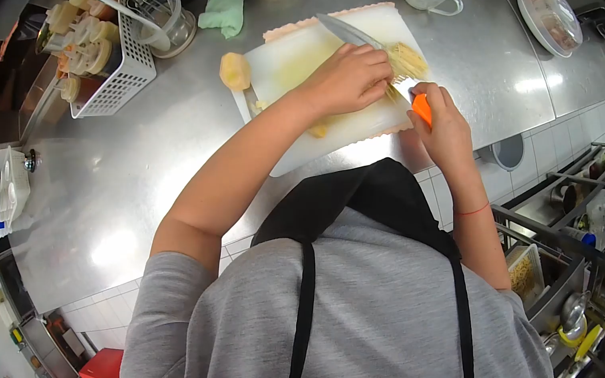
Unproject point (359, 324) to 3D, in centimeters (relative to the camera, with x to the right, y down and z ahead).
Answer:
(3.5, 8.5, 13.5)

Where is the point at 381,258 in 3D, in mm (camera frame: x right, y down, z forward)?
(60, 52, 175)

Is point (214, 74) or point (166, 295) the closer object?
point (166, 295)

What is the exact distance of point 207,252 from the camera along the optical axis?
8.71 inches

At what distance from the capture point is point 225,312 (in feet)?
0.447

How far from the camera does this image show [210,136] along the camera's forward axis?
0.387m

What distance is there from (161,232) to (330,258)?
0.170 meters

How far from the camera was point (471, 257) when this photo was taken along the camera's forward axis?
0.240m

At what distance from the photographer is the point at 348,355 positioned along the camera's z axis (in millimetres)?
120

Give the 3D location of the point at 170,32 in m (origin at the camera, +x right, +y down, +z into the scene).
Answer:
(-0.235, -0.278, 0.321)

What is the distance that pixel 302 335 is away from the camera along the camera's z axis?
13.0cm

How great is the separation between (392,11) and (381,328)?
0.465 m

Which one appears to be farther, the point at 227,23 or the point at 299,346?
the point at 227,23

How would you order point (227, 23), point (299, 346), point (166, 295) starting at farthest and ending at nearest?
1. point (227, 23)
2. point (166, 295)
3. point (299, 346)

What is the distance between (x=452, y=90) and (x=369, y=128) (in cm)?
17.9

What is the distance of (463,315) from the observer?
12.7 cm

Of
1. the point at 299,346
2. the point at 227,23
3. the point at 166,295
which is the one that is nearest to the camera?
the point at 299,346

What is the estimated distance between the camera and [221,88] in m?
0.379

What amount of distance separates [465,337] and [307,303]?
0.113 metres

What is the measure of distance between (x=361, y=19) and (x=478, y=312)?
0.435 m

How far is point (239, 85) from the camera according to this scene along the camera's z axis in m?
0.330

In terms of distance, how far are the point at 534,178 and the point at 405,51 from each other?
164.6 cm
